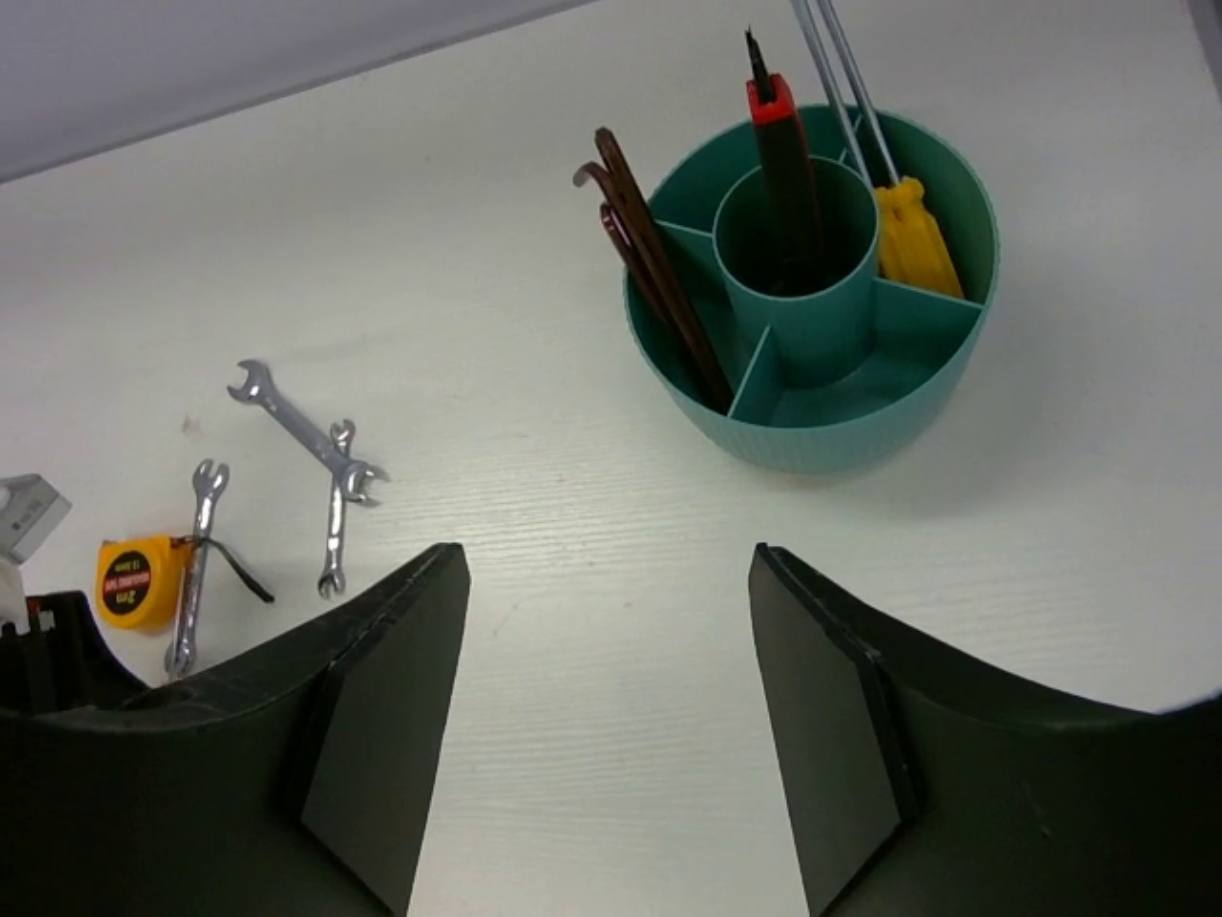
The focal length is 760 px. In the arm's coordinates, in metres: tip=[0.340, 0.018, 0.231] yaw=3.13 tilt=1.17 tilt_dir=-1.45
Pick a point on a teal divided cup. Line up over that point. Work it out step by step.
Teal divided cup: pixel (821, 430)
Spot straight below the gripper: (751, 633)
Error right in the image ~ 0.041 m
Error up in the image ~ 0.067 m
Image right, in the arm's axes = (cos(yaw), sin(yaw)) = (cos(3.13), sin(3.13)) = (-1.000, 0.012)
Image up, in the arm's axes = (-sin(yaw), cos(yaw)) = (-0.012, -1.000)
Move = error right * image right + error up * image up = 0.041 * (-1.000, 0.012) + 0.067 * (-0.012, -1.000) = (-0.042, -0.067) m
New position = tip + move = (0.340, 0.018) + (-0.042, -0.067) = (0.298, -0.049) m
Distance to move = sqrt((-0.042)**2 + (-0.067)**2) = 0.079 m
Lined up already (within 0.02 m)? 0.079 >= 0.02, so no
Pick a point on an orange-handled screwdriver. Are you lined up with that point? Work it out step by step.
Orange-handled screwdriver: pixel (915, 214)
Spot straight below the gripper: (751, 633)
Error right in the image ~ 0.087 m
Error up in the image ~ 0.165 m
Image right, in the arm's axes = (cos(yaw), sin(yaw)) = (cos(3.13), sin(3.13)) = (-1.000, 0.012)
Image up, in the arm's axes = (-sin(yaw), cos(yaw)) = (-0.012, -1.000)
Move = error right * image right + error up * image up = 0.087 * (-1.000, 0.012) + 0.165 * (-0.012, -1.000) = (-0.089, -0.164) m
New position = tip + move = (0.340, 0.018) + (-0.089, -0.164) = (0.251, -0.146) m
Distance to move = sqrt((-0.089)**2 + (-0.164)**2) = 0.187 m
Lined up (within 0.02 m)? 0.187 >= 0.02, so no
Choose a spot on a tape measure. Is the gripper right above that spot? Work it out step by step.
Tape measure: pixel (134, 579)
Spot straight below the gripper: (751, 633)
Error right in the image ~ -0.369 m
Error up in the image ~ 0.036 m
Image right, in the arm's axes = (cos(yaw), sin(yaw)) = (cos(3.13), sin(3.13)) = (-1.000, 0.012)
Image up, in the arm's axes = (-sin(yaw), cos(yaw)) = (-0.012, -1.000)
Move = error right * image right + error up * image up = -0.369 * (-1.000, 0.012) + 0.036 * (-0.012, -1.000) = (0.369, -0.040) m
New position = tip + move = (0.340, 0.018) + (0.369, -0.040) = (0.709, -0.022) m
Distance to move = sqrt(0.369**2 + (-0.040)**2) = 0.371 m
Lined up (within 0.02 m)? 0.371 >= 0.02, so no
